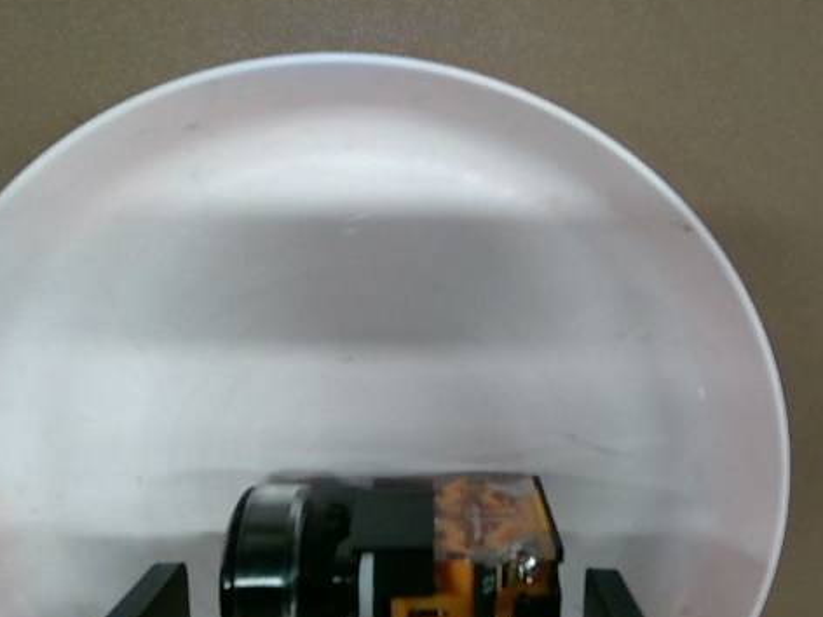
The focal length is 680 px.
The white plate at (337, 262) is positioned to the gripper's left.
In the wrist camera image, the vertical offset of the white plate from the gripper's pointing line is 7.8 cm up.
